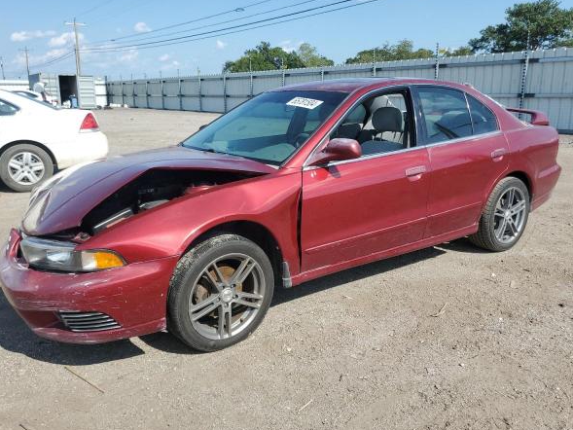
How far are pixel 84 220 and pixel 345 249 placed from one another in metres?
1.71

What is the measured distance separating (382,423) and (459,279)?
205 centimetres

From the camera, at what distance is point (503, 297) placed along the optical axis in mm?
3880

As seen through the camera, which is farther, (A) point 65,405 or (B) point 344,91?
(B) point 344,91

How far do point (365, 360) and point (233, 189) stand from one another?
49.9 inches

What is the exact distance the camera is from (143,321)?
9.07ft

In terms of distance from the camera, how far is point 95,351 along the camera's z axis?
3.08 m

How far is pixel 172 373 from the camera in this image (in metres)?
2.87

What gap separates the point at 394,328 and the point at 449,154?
1510mm

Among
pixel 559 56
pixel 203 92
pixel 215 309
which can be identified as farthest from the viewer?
pixel 203 92

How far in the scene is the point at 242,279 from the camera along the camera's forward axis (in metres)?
3.08

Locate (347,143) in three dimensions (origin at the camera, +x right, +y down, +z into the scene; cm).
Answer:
(39, -45, 321)

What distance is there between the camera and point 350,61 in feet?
248

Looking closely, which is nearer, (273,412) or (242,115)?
(273,412)

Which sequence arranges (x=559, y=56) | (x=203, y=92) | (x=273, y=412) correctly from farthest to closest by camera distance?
(x=203, y=92) → (x=559, y=56) → (x=273, y=412)

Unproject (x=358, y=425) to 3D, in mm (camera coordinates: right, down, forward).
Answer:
(341, 999, 2437)

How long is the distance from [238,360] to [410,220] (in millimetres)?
1691

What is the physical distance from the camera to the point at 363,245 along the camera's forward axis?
3.63 m

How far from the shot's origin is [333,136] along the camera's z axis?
356 cm

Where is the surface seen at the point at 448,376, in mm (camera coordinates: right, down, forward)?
(896, 888, 2840)

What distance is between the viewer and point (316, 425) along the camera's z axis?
95.8 inches

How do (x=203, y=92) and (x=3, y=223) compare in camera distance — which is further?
(x=203, y=92)

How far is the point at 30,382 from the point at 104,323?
55cm
